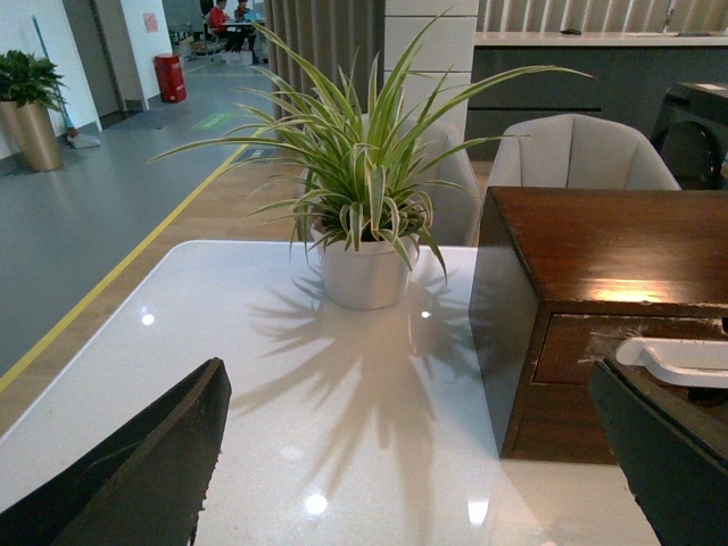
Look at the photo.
Distance from the claw tips to the handle is estimated at 0.36 m.
